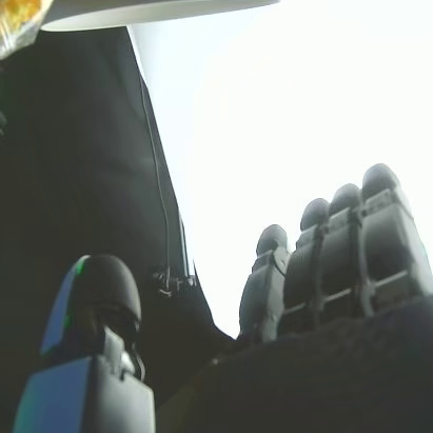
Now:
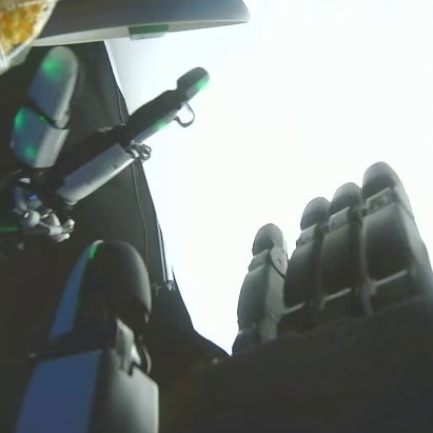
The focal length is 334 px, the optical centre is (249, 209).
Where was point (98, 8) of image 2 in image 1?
out of view
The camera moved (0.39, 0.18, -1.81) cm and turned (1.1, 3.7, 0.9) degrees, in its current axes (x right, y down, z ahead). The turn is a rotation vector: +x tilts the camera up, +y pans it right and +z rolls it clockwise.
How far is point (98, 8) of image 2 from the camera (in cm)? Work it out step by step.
Same point in image 1: out of view, so can't triangulate
Depth ~ 17.7 cm
